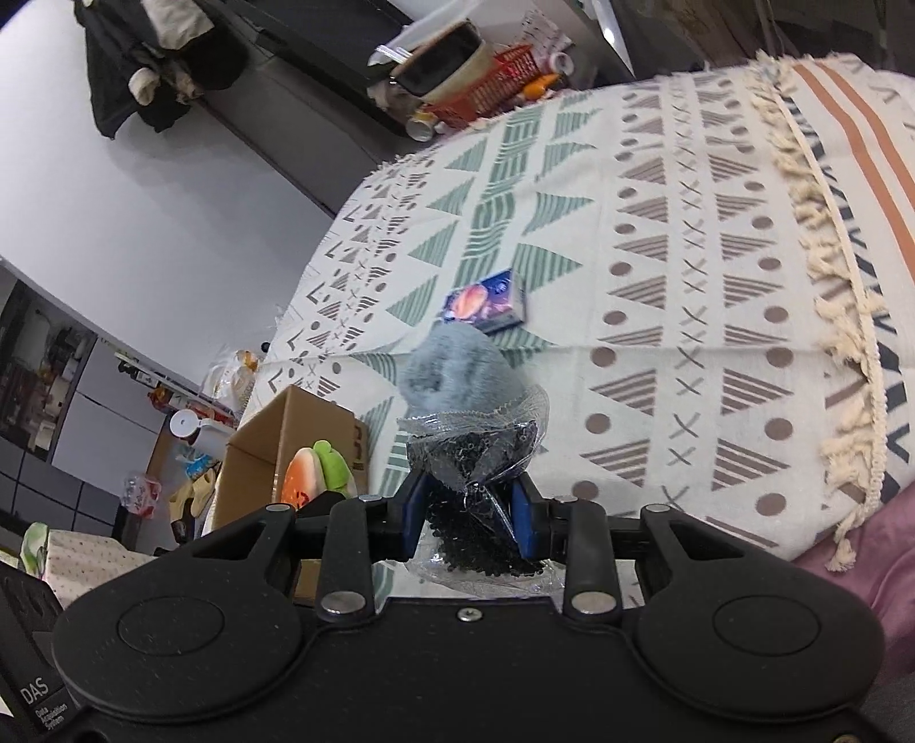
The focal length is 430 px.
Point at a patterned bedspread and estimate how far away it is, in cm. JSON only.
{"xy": [652, 215], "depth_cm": 31.4}
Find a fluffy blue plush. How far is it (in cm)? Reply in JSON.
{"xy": [456, 372], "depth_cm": 27.6}
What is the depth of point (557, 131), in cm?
44.6
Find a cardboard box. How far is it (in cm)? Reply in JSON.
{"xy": [297, 419], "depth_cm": 33.9}
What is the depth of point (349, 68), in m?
0.605
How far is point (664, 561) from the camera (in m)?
0.066
